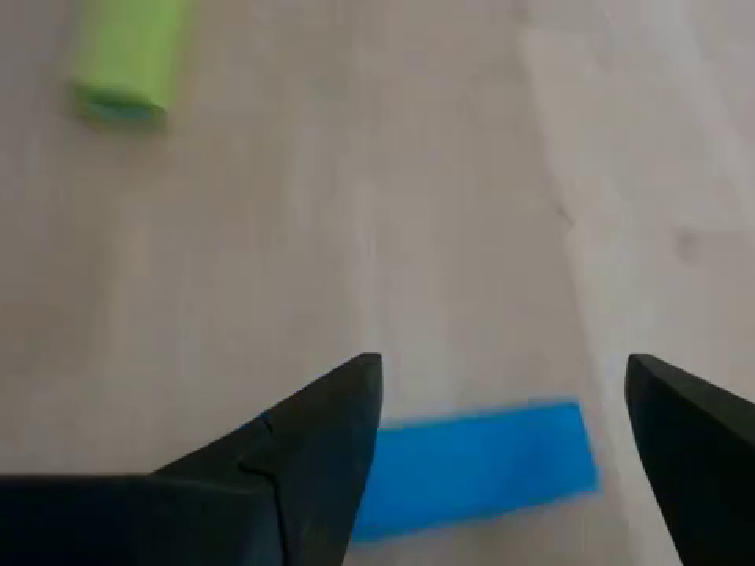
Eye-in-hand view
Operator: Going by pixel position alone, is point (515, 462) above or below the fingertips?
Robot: below
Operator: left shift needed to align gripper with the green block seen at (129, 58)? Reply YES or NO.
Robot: YES
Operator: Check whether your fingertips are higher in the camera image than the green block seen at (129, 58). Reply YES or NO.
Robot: NO
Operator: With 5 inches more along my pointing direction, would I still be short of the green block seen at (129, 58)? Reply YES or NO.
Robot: NO
